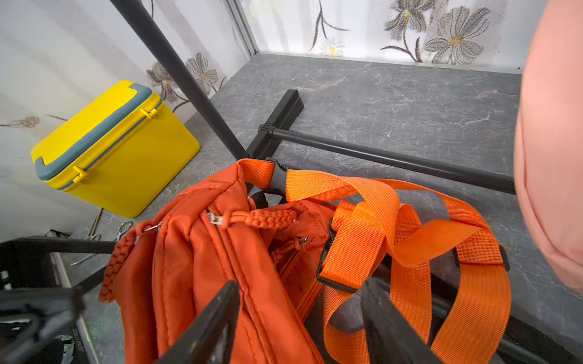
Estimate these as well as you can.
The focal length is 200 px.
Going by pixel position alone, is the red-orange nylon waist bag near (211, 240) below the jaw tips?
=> no
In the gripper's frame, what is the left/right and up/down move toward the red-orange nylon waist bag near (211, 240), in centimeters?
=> 7.3 to the left; 3.5 down
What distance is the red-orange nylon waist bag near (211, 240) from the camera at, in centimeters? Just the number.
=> 17.4
